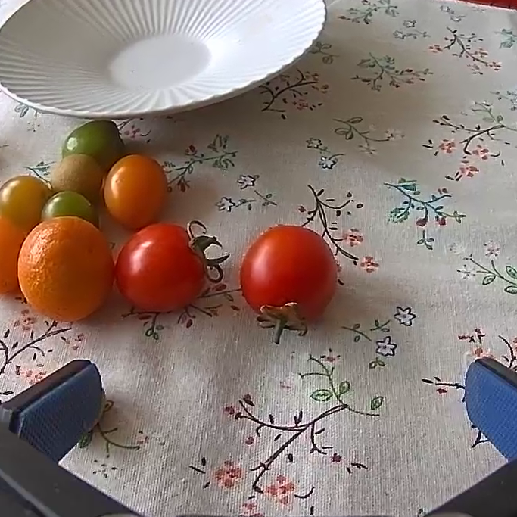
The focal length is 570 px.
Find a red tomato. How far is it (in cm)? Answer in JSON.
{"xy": [289, 269], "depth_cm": 21.3}
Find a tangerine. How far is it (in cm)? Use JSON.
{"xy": [66, 269], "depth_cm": 20.4}
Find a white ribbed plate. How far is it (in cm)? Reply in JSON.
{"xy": [180, 31], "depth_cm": 36.2}
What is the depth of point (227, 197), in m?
0.269
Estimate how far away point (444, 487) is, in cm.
18.2
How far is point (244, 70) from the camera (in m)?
0.301
